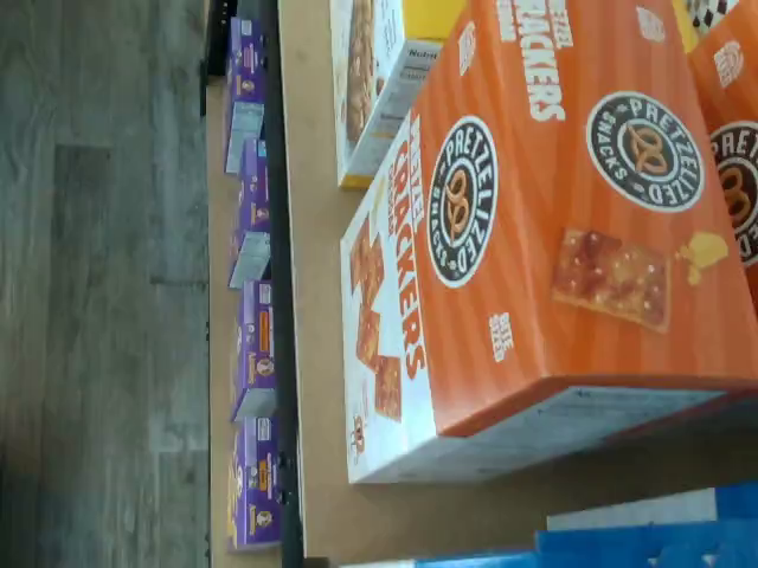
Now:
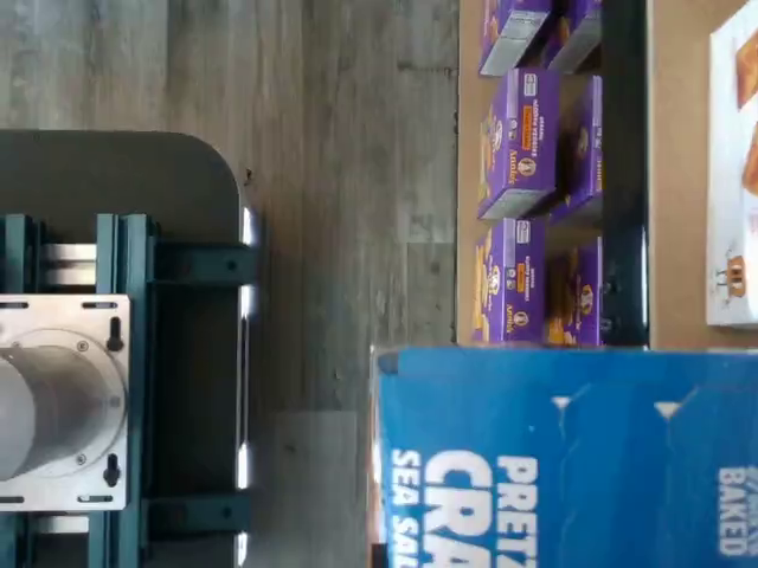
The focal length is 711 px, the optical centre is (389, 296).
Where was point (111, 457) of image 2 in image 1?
out of view
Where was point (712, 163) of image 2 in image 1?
[344, 343]
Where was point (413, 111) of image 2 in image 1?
[167, 322]
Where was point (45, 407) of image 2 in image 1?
out of view
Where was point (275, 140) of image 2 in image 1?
[14, 354]
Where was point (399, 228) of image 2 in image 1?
[151, 439]
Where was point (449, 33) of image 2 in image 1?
[201, 252]
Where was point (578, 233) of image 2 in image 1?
hidden
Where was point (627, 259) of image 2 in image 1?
[289, 432]
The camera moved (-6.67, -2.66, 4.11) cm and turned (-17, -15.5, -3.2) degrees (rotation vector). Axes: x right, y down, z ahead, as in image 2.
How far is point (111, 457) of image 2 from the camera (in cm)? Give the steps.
Match in image 1: out of view, so can't triangulate
Depth by eye: about 61.7 cm
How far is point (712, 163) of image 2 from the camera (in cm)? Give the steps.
Match in image 1: (344, 343)
Lens distortion: small
Corrected for the turn = (344, 343) rotated by (17, 15.5, 3.2) degrees = (545, 129)
Disparity in x = 545 - 712 = -167 px
Pixels from centre = 545 - 389 = 156 px
Depth = (focal length * move right - pixels from centre * move ahead) / disparity = (711 * (-6.67) - 156 * 4.11) / (-167) = (-4742.37 - 641.16) / (-167) = -5383.53 / (-167) = 32.2 cm
